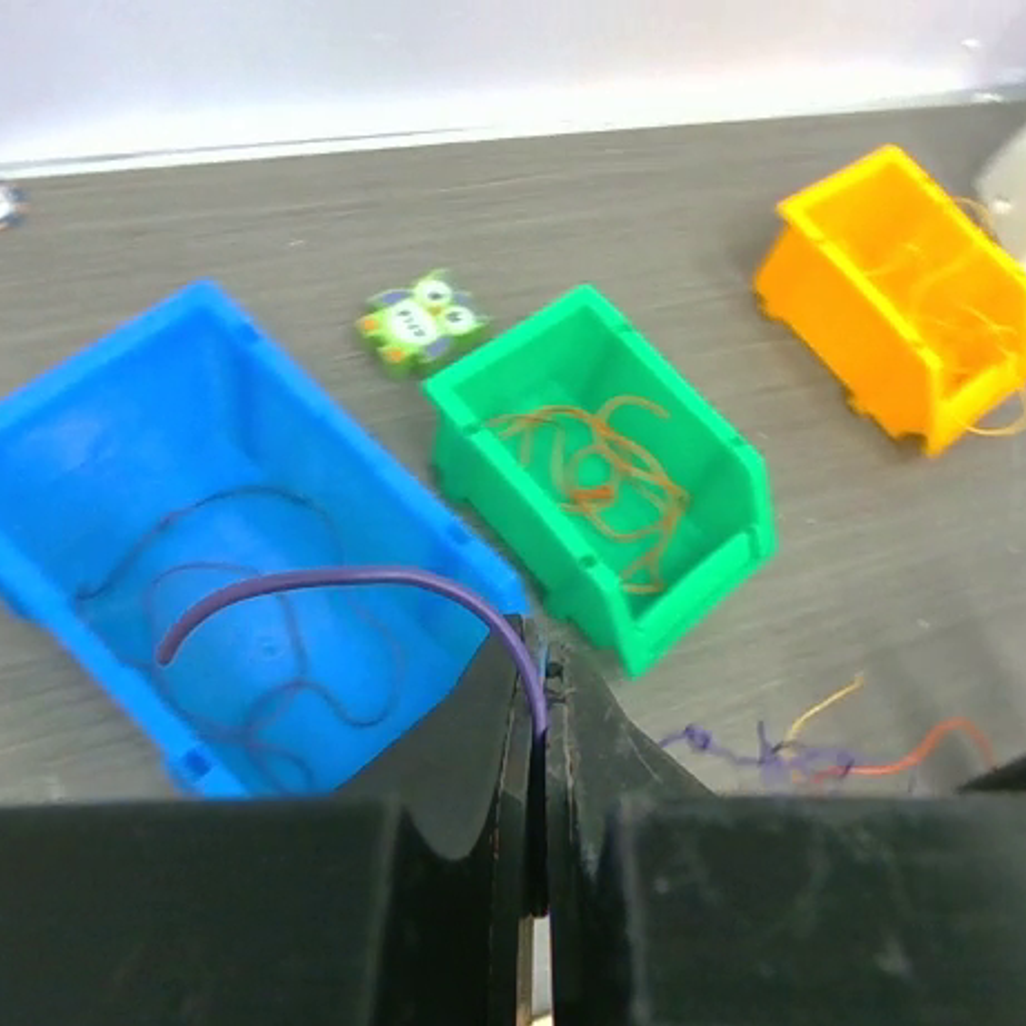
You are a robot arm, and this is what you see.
Does the part of the blue bin near <170, 472> lie within pixel columns width / 2 to width? -> No.
If the blue bin near <170, 472> gets towed away from the middle of the image, which side goes last, right or left? -> Right.
